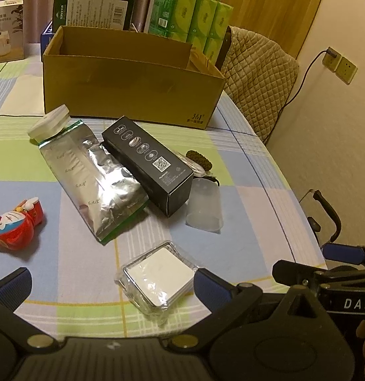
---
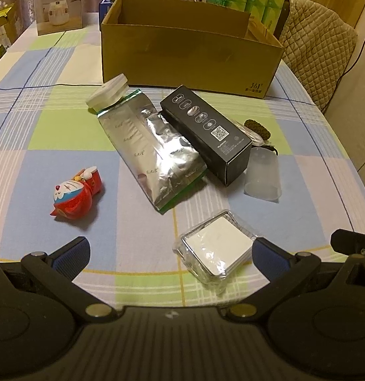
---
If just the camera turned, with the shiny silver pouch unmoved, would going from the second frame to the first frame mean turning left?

no

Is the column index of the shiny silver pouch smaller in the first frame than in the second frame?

yes

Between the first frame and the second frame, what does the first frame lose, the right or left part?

left

